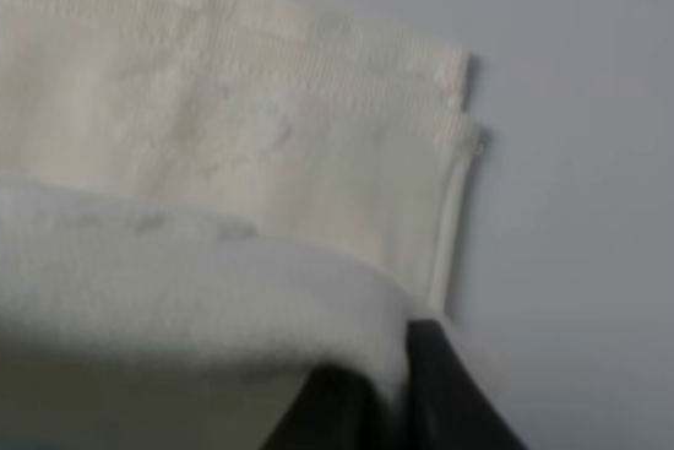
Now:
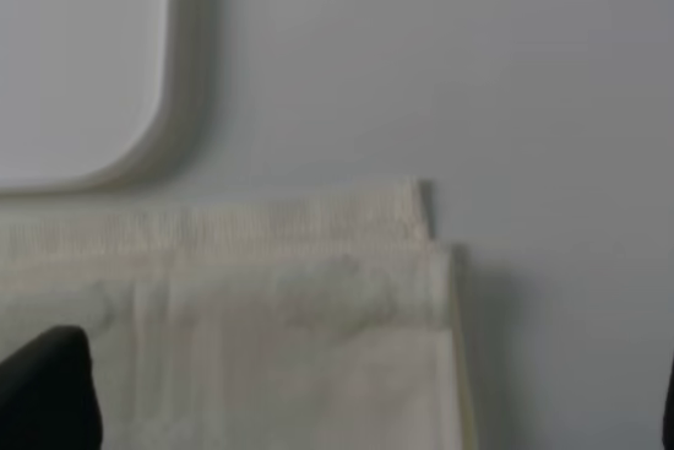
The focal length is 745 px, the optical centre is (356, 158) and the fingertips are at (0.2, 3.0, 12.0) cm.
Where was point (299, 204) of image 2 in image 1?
[341, 22]
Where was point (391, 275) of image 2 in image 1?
[417, 129]
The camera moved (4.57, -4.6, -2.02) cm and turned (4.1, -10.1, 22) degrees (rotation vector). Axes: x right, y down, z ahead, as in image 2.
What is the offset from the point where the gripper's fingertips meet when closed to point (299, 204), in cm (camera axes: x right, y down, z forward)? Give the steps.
Same point in image 1: (341, 22)
Lens distortion: small
Corrected for the turn = (341, 22) rotated by (-4.1, 10.1, -22) degrees = (430, 65)
Shift in y = 65 - 204 = -139 px
Pixels from centre = 65 - 158 = -93 px
Depth = (focal length * move down - pixels from centre * move ahead) / shift = (745 * (-4.6) - (-93) * (-2.02)) / (-139) = (-3427 - 187.86) / (-139) = -3614.86 / (-139) = 26.0 cm
Right of the camera = (x - centre x) * depth / focal length = (299 - 356) * 26.0 / 745 = -2.0 cm
Down from the camera = (y - centre y) * depth / focal length = (204 - 158) * 26.0 / 745 = 1.6 cm
Offset = (right, down, depth) - fingertips = (-2.0, 1.6, 26.0) - (0.2, 3.0, 12.0) = (-2.2, -1.4, 14.0) cm
Would closing now pinch that exact spot? no
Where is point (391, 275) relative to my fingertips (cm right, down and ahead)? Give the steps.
Same point in image 1: (417, 129)
Lens distortion: small
Corrected for the turn = (417, 129) rotated by (-4.1, 10.1, -22) degrees = (543, 134)
Shift in x = 543 - 391 = 152 px
Pixels from centre = 543 - 356 = 187 px
Depth = (focal length * move right - pixels from centre * move ahead) / shift = (745 * 4.57 - 187 * (-2.02)) / 152 = (3404.65 - (-377.74)) / 152 = 3782.39 / 152 = 24.9 cm
Right of the camera = (x - centre x) * depth / focal length = (391 - 356) * 24.9 / 745 = 1.2 cm
Down from the camera = (y - centre y) * depth / focal length = (275 - 158) * 24.9 / 745 = 3.9 cm
Offset = (right, down, depth) - fingertips = (1.2, 3.9, 24.9) - (0.2, 3.0, 12.0) = (1.0, 0.9, 12.9) cm
Would closing now pinch that exact spot? no
